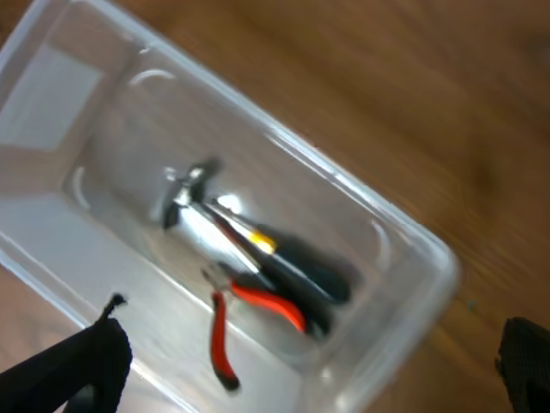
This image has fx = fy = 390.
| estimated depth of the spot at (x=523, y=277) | 29.7 cm |
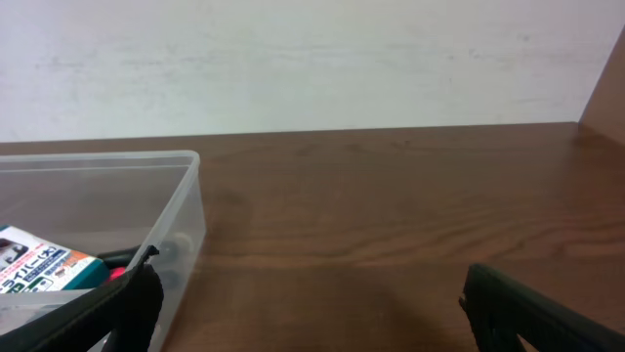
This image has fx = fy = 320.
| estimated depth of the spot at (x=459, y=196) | 42.1 cm |
